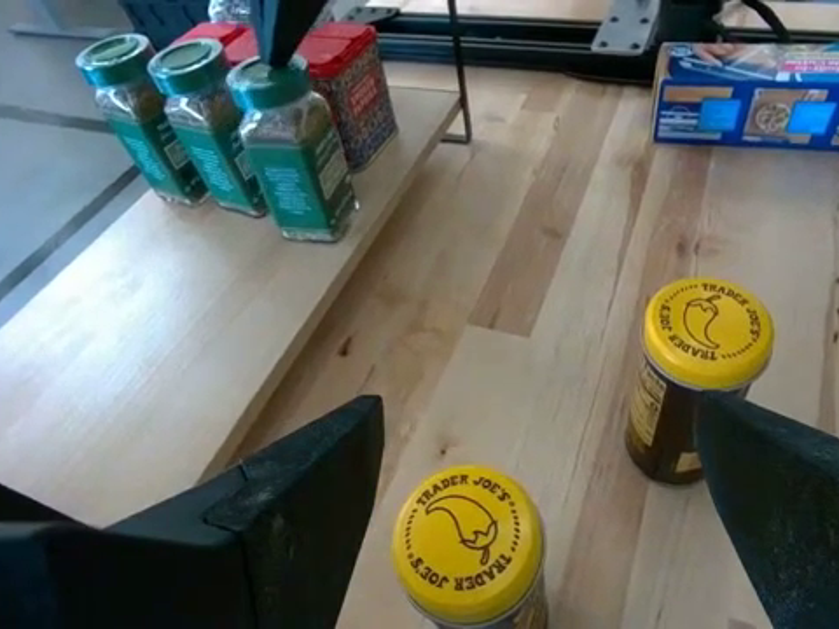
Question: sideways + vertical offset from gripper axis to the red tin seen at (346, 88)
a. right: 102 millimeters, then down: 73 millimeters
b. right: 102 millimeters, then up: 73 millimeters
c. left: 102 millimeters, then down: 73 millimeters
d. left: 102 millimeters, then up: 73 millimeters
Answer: d.

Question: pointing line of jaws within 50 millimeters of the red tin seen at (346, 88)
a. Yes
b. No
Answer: b.

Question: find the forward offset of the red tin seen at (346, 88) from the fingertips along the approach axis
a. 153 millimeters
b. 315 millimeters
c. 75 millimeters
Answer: b.

